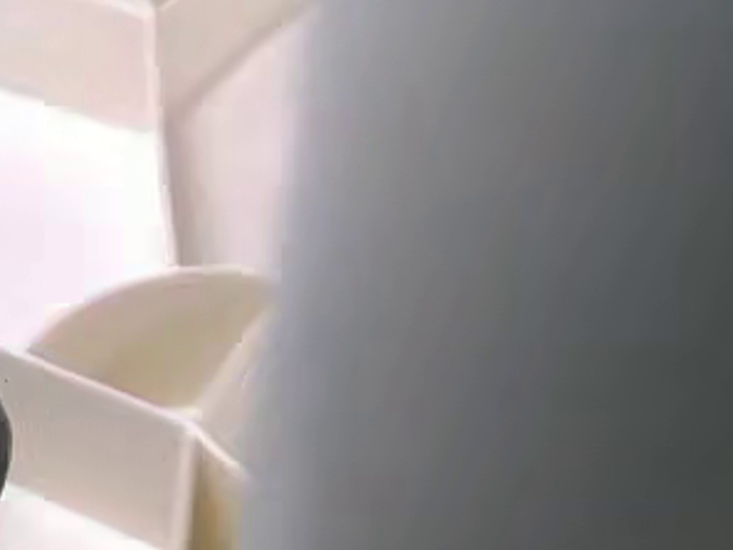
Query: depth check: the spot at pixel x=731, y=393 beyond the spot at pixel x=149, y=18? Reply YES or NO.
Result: NO
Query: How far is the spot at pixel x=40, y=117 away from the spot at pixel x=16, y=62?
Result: 0.016 meters
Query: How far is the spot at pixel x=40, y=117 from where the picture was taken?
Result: 0.237 meters
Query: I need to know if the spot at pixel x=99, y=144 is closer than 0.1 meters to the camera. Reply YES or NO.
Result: NO
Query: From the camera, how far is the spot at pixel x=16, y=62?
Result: 0.239 meters
